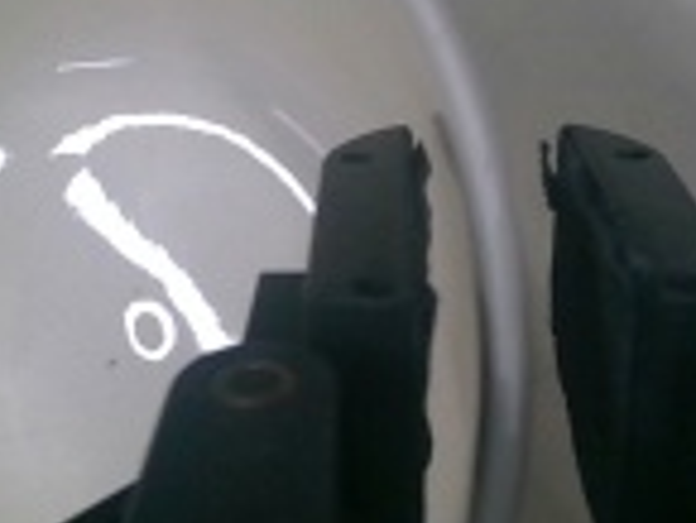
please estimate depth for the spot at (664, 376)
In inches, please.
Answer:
2.8 inches
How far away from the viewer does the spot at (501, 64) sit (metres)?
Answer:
0.141 metres
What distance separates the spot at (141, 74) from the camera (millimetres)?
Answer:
143 millimetres
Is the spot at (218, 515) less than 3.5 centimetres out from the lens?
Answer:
no
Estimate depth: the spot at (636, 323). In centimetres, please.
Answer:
7.2 centimetres
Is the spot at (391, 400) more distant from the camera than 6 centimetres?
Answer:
yes
